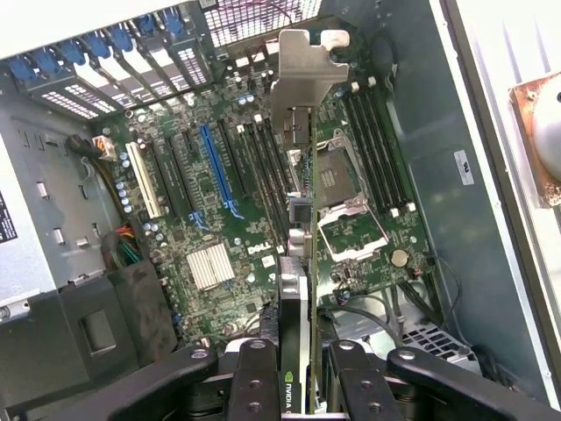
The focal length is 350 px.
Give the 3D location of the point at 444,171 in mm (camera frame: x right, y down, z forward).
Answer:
(154, -40, 321)

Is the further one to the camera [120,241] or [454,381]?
[120,241]

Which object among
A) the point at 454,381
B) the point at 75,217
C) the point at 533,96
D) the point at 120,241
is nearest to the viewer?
the point at 454,381

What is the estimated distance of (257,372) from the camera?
3.48 inches

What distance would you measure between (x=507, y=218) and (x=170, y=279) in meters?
0.332

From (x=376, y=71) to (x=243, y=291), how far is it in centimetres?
29.4

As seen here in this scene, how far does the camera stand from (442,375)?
0.290ft

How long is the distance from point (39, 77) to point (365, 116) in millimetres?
315

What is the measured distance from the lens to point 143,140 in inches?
14.93

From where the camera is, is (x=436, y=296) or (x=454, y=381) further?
(x=436, y=296)

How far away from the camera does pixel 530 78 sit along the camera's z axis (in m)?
0.424

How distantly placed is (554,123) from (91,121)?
53.1cm

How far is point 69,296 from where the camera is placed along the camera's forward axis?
249 mm

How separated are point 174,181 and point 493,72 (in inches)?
16.11

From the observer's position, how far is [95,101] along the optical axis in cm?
33.5

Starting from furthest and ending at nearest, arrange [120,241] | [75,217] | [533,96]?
1. [533,96]
2. [120,241]
3. [75,217]

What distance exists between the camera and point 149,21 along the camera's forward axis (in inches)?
10.41

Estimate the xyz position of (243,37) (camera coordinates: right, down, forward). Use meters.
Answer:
(-0.037, -0.180, 0.349)

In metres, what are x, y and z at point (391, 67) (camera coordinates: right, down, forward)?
(0.116, -0.153, 0.357)

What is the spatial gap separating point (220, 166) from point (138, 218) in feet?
0.357

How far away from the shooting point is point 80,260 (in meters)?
0.285

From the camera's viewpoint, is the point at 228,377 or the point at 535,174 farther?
the point at 535,174

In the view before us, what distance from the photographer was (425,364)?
0.095 meters
